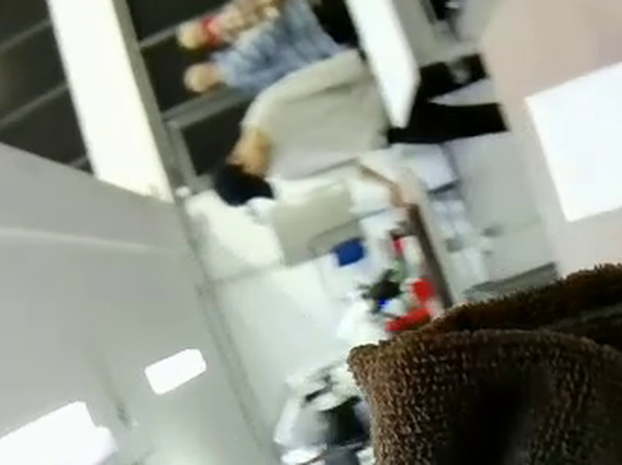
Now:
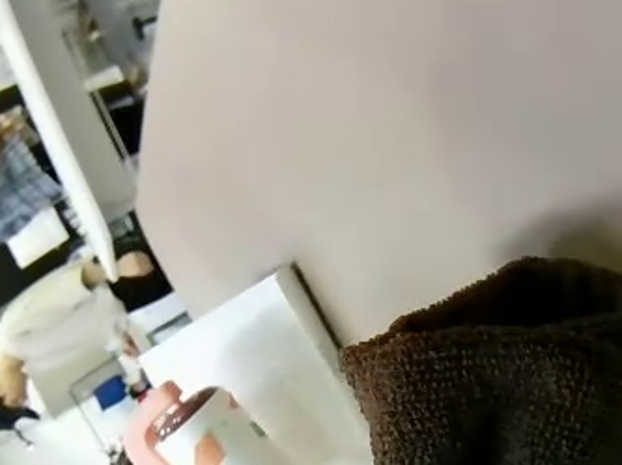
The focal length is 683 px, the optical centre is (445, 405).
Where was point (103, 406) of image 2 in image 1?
[339, 263]
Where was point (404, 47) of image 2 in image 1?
out of view
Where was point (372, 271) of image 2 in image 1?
out of view
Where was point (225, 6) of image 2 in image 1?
out of view
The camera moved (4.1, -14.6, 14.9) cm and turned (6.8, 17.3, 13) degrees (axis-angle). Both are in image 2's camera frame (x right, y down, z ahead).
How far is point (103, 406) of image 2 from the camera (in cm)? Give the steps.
Match in image 1: (339, 263)
Lens distortion: too large to triangulate
Depth ≈ 525.9 cm
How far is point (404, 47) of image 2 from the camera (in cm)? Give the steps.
Match in image 1: out of view, so can't triangulate
Depth ≈ 16.7 cm
